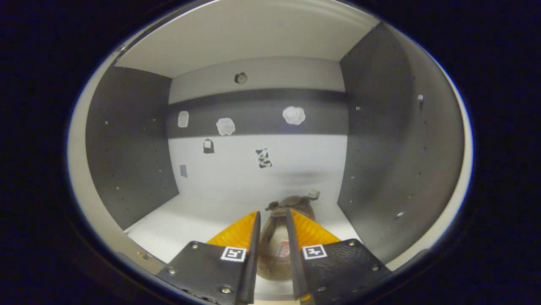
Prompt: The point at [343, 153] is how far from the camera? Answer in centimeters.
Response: 28.6 centimeters

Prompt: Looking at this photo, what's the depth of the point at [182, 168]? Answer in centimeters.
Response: 33.5 centimeters

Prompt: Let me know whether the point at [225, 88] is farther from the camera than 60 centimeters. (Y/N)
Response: N

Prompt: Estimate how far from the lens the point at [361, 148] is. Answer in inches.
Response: 8.7 inches

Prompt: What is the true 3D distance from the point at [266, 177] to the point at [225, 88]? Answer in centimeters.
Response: 25.9 centimeters

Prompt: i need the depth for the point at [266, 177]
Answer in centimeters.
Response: 31.5 centimeters

